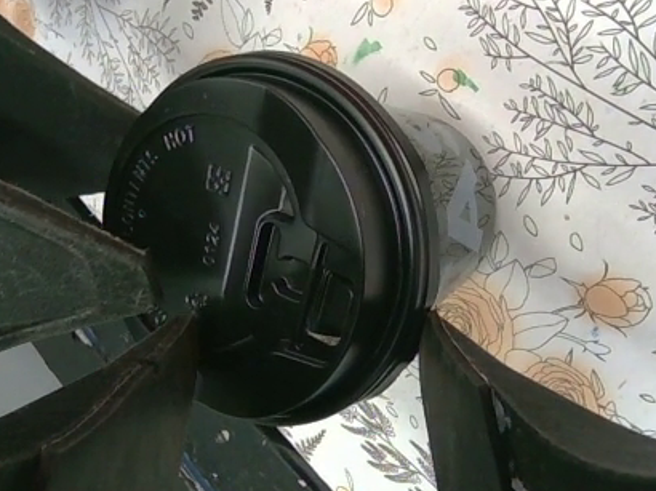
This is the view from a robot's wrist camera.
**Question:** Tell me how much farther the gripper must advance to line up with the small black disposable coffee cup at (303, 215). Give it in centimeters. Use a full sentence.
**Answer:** The axial distance from the jaws to the small black disposable coffee cup at (303, 215) is 0.6 cm.

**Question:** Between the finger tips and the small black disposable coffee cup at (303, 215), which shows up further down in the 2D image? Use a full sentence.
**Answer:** The finger tips are further down in the 2D image.

